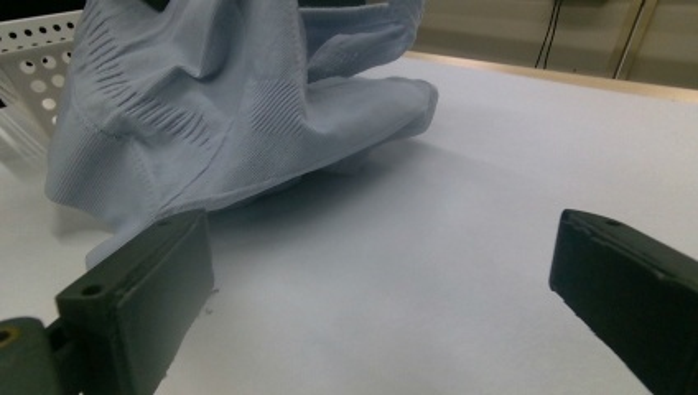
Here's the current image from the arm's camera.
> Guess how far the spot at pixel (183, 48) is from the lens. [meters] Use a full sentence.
The z-distance from the camera to the spot at pixel (183, 48) is 0.201 m.
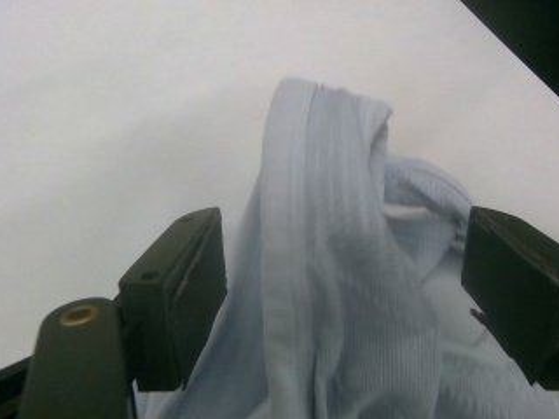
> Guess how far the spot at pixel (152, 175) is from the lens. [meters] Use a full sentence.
The z-distance from the camera to the spot at pixel (152, 175) is 0.221 m.
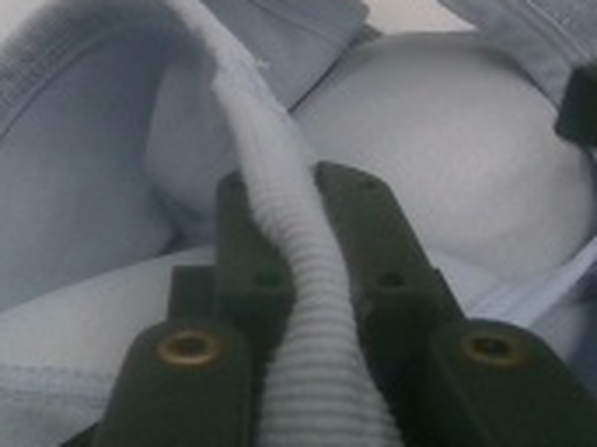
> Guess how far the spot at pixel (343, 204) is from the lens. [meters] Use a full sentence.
The z-distance from the camera to the spot at pixel (343, 204) is 0.098 m.
